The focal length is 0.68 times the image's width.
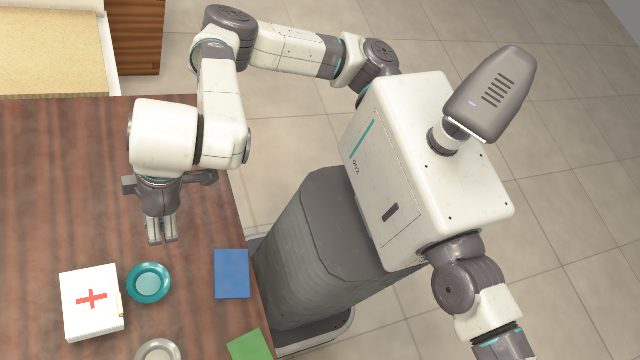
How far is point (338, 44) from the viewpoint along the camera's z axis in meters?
0.916

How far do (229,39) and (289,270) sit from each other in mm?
742

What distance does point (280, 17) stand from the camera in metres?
2.791

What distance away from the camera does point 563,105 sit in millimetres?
3507

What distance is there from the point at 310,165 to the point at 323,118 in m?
0.343

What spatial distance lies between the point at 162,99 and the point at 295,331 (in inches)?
37.32

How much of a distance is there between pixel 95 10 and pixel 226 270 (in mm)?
1180

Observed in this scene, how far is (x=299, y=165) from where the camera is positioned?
2.305m

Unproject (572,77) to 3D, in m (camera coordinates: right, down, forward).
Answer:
(2.176, -0.883, 3.769)

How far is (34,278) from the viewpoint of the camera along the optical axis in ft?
3.182

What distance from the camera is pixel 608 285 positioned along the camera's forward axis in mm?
2722

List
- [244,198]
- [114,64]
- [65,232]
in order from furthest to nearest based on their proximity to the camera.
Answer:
[244,198] → [114,64] → [65,232]

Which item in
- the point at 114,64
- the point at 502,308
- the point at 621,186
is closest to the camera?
the point at 502,308

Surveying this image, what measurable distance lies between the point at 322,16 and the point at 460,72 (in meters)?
1.096

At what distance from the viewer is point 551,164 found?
308.9 centimetres

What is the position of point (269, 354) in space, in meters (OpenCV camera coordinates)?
(-0.123, 0.424, 1.064)

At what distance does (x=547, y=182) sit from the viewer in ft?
9.775

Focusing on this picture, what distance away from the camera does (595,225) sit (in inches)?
116.10

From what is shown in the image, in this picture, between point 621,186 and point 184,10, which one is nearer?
point 184,10

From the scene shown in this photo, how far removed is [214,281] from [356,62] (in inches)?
24.95

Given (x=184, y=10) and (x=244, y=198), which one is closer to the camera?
(x=244, y=198)

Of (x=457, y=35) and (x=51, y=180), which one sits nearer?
(x=51, y=180)

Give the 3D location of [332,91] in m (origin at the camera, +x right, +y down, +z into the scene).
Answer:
(0.076, -0.536, 2.649)
